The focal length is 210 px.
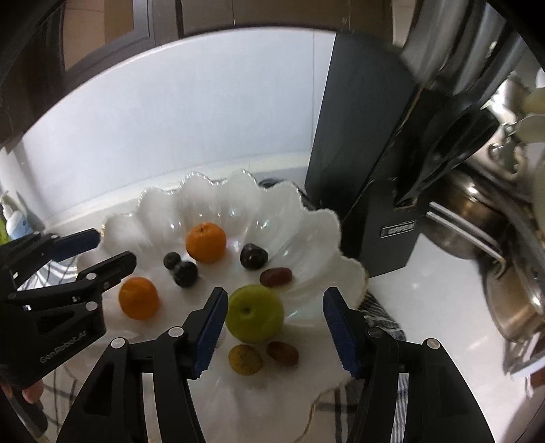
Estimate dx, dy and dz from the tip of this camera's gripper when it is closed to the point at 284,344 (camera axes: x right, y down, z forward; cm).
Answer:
(0.6, 5.0, 2.1)

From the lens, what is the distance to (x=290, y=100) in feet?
0.782

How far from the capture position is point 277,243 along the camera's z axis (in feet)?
0.724

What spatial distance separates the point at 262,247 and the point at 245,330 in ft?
0.343

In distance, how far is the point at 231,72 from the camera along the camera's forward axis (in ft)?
0.643

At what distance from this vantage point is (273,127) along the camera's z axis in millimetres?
264

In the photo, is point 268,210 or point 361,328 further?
point 268,210

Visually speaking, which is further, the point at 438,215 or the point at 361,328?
the point at 438,215

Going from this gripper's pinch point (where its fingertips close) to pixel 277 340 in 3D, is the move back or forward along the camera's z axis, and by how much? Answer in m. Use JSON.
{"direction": "forward", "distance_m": 0.029}

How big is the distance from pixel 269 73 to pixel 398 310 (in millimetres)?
312

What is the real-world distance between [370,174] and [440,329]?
18.7 centimetres

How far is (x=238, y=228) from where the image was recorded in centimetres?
24.0

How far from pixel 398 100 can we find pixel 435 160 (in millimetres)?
44

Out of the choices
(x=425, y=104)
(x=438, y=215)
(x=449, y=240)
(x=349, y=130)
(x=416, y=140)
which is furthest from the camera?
(x=449, y=240)

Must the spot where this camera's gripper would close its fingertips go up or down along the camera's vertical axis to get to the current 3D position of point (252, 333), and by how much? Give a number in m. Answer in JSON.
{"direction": "down", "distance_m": 0.034}

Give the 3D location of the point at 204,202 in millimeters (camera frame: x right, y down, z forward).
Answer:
(-87, -40, 246)

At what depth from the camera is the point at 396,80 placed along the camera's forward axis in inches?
2.96

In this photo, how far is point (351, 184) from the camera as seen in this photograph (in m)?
0.160

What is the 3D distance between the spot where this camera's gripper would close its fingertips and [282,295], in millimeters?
69

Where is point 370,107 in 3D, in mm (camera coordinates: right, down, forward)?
(61, -81, 107)

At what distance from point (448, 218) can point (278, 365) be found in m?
0.233

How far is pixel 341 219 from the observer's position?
0.192m

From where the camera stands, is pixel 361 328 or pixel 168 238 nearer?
pixel 361 328

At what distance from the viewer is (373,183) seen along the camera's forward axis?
0.453 ft

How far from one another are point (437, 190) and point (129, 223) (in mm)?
385

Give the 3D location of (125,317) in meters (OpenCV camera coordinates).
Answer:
(-0.161, 0.089, 0.171)

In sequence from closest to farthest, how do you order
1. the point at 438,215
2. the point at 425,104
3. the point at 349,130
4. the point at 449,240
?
the point at 425,104, the point at 349,130, the point at 438,215, the point at 449,240
